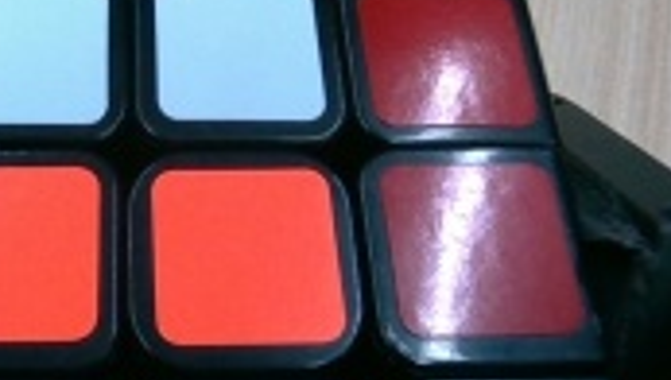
The camera is separated from the spot at (x=327, y=44) by nine centimetres.
The direct distance between the cube at (x=238, y=71) and the spot at (x=622, y=250) works out to four centimetres.
The cube at (x=238, y=71) is at a depth of eight centimetres.
The camera's distance to the spot at (x=420, y=48) comes out to nine centimetres.
From where the picture was taken, the spot at (x=199, y=331) is about seven centimetres away.
